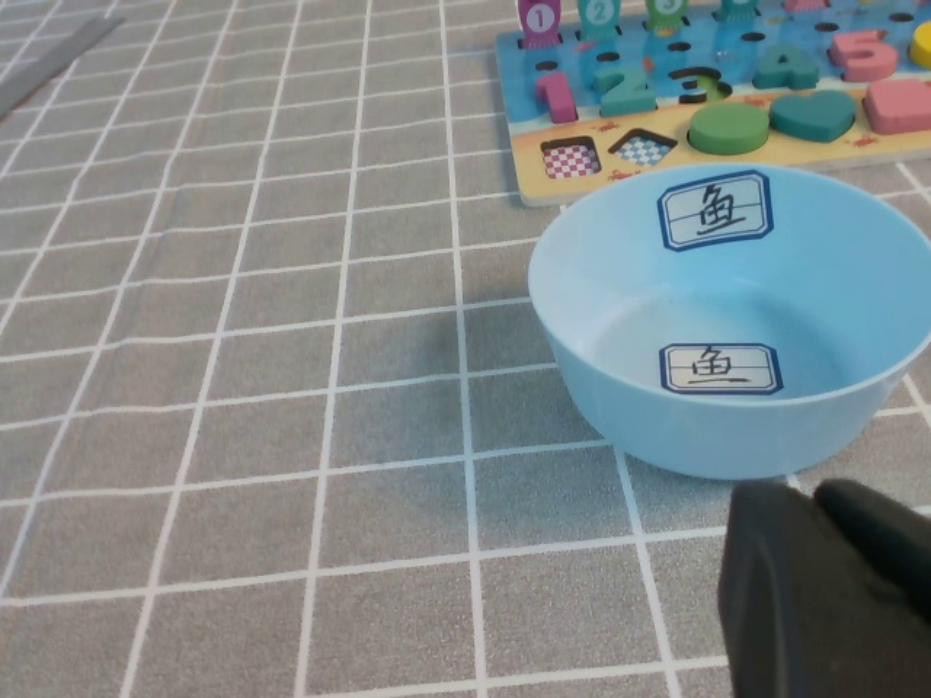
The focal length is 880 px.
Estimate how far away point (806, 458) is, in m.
0.279
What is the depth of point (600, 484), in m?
0.296
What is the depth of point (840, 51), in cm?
48.5
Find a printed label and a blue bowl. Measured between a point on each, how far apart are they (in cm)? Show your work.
Printed label: pixel (719, 210), depth ≈ 35.2 cm
Blue bowl: pixel (735, 313), depth ≈ 35.1 cm
Gap across the image ≈ 4.1 cm
Depth gap = 35.2 - 35.1 = 0.1 cm
Distance = √(gap across the image² + depth gap²) = √(4.1² + 0.1²) = 4.1 cm
